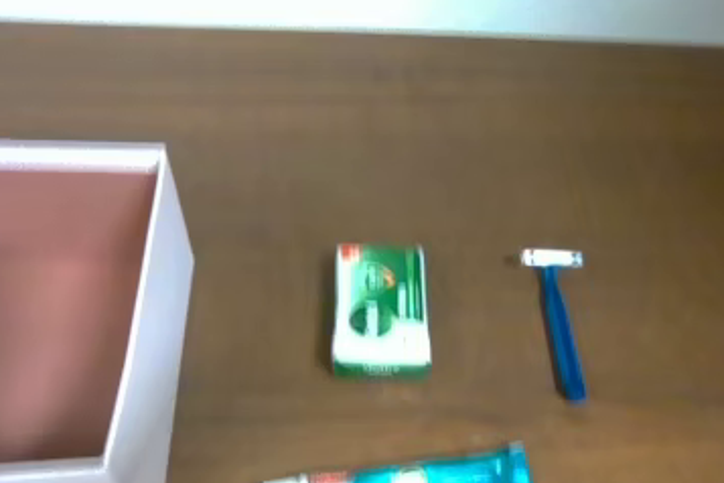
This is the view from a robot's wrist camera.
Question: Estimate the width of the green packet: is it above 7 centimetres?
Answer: No.

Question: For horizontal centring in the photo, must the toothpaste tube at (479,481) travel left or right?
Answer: Left.

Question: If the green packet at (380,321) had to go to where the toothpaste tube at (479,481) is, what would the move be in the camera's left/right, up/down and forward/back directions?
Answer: Right: 5.7 centimetres, then down: 8.8 centimetres, then back: 3.5 centimetres.

